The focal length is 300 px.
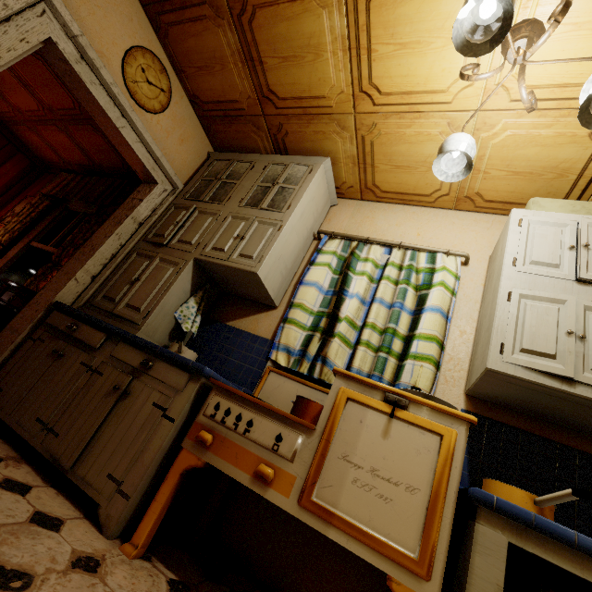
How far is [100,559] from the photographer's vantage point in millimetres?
1141

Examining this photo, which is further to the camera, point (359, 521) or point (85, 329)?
point (85, 329)

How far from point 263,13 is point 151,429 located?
8.72 ft

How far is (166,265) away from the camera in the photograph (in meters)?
2.36

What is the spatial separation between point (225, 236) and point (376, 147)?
143 cm

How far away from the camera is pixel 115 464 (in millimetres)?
1438

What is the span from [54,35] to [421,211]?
9.59ft

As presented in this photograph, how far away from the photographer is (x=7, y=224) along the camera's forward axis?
4184 millimetres

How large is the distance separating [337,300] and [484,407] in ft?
3.72

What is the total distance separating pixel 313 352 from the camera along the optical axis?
2186 millimetres

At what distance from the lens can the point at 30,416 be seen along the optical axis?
172cm

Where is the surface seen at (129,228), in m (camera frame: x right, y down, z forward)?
(-1.47, -0.60, 2.60)

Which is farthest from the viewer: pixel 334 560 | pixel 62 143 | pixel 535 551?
pixel 62 143

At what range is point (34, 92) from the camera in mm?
3715

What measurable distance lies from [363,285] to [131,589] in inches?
80.0

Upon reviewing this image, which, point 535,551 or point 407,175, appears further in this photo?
point 407,175

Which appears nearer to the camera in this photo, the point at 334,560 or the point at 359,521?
the point at 359,521

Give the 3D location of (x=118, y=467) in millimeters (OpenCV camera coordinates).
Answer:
(-854, 828, 1428)

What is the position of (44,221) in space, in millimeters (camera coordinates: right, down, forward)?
(-3606, -1069, 4250)

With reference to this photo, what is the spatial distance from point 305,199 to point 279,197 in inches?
8.6

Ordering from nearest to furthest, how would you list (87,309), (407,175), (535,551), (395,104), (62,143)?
(535,551), (395,104), (87,309), (407,175), (62,143)

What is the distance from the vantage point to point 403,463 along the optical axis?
1.17 metres

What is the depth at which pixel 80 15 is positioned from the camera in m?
1.96
